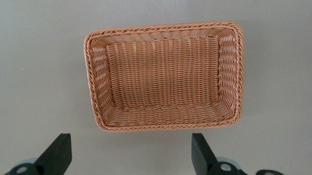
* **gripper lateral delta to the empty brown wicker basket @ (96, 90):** 10cm to the left
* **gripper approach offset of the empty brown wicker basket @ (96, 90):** 30cm
